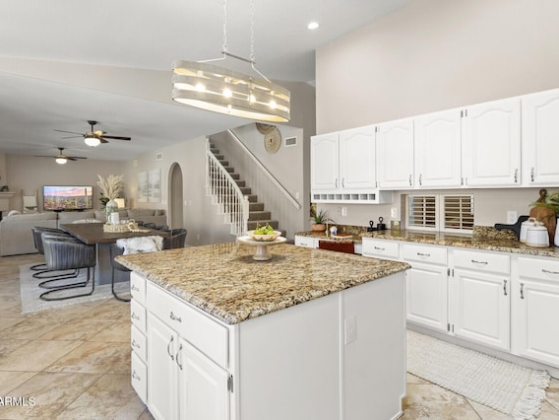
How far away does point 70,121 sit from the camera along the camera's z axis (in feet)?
21.5

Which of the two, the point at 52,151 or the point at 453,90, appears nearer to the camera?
the point at 453,90

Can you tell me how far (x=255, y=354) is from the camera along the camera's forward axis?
1341 millimetres

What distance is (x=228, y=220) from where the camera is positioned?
287 inches

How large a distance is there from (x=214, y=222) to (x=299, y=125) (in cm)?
320

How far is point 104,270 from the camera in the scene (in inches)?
208

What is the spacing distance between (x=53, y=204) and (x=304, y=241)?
438 inches

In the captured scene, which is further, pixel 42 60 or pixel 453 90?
pixel 42 60

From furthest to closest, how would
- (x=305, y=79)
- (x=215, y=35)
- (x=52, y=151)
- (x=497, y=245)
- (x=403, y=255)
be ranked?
(x=52, y=151), (x=305, y=79), (x=215, y=35), (x=403, y=255), (x=497, y=245)

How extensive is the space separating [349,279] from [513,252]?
1.73 m

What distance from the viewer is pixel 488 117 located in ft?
9.85

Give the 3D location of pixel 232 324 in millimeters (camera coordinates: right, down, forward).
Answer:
(-175, 429, 1271)

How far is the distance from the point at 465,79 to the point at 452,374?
2.77 m

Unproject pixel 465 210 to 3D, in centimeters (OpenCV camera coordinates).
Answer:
(196, 1, 356)

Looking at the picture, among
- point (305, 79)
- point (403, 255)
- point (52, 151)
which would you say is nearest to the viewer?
point (403, 255)

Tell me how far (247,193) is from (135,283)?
6.34m

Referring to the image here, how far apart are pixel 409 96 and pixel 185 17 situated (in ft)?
8.46

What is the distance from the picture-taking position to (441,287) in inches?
121

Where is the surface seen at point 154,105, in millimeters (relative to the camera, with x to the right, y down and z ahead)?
(-2009, -1677, 5443)

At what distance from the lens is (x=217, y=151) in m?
9.71

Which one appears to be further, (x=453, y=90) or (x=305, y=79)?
(x=305, y=79)

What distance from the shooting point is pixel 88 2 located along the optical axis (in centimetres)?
305

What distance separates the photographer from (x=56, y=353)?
2991 millimetres
